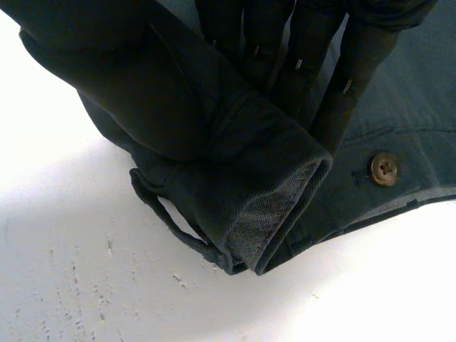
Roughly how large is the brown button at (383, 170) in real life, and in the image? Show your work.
True span: about 2.0 cm
Opposite edges: (383, 152), (383, 186)
Span in the image = 186 - 152 = 34 px
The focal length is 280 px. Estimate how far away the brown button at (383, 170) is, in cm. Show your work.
Depth = focal length * true span / span in the image = 280 * 2.0 / 34 = 16.5 cm
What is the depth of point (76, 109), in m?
0.12
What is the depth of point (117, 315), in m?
0.10
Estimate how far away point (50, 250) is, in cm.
10.6
